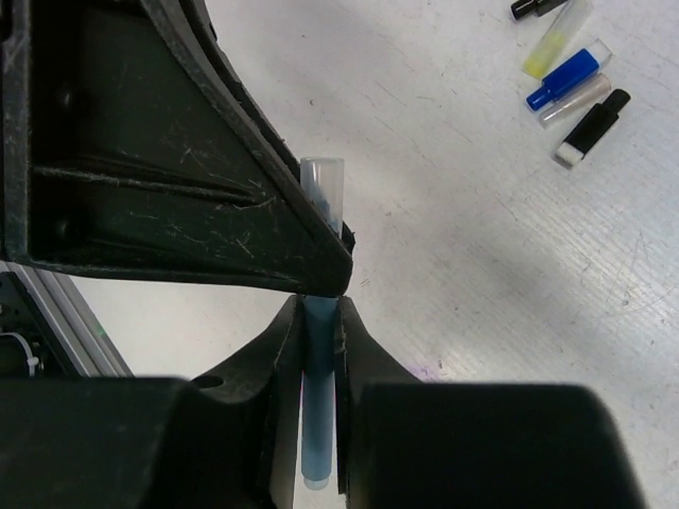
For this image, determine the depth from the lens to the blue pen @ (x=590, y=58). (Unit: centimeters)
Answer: 20.2
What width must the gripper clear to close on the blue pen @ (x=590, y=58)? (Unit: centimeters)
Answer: 1.3
